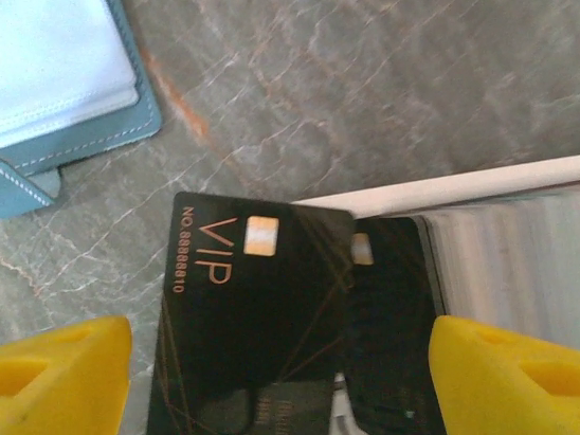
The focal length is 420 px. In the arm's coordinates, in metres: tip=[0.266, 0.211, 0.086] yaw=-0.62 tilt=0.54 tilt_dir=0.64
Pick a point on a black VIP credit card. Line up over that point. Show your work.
Black VIP credit card: pixel (246, 281)
Spot straight below the gripper: (265, 306)
Error right in the picture: about -0.006 m
Error up in the picture: about 0.007 m
Picture right, in the arm's axes = (cos(yaw), sin(yaw)) = (cos(-0.62), sin(-0.62)) = (0.814, -0.581)
Picture up, in the arm's axes = (-sin(yaw), cos(yaw)) = (0.581, 0.814)
Move = error right * picture right + error up * picture up = -0.006 * (0.814, -0.581) + 0.007 * (0.581, 0.814) = (-0.001, 0.009) m
New position = tip + move = (0.266, 0.211) + (-0.001, 0.009) = (0.265, 0.220) m
Length of the move = sqrt((-0.001)^2 + 0.009^2) = 0.009 m
Lined up already (within 0.02 m)? 0.009 < 0.02, so yes
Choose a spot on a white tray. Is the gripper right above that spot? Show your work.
White tray: pixel (468, 186)
Spot straight below the gripper: (265, 306)
Error right in the picture: about 0.066 m
Error up in the picture: about 0.035 m
Picture right, in the arm's axes = (cos(yaw), sin(yaw)) = (cos(-0.62), sin(-0.62)) = (0.814, -0.581)
Picture up, in the arm's axes = (-sin(yaw), cos(yaw)) = (0.581, 0.814)
Move = error right * picture right + error up * picture up = 0.066 * (0.814, -0.581) + 0.035 * (0.581, 0.814) = (0.074, -0.010) m
New position = tip + move = (0.266, 0.211) + (0.074, -0.010) = (0.340, 0.201) m
Length of the move = sqrt(0.074^2 + (-0.010)^2) = 0.075 m
Lined up (within 0.02 m)? 0.075 >= 0.02, so no
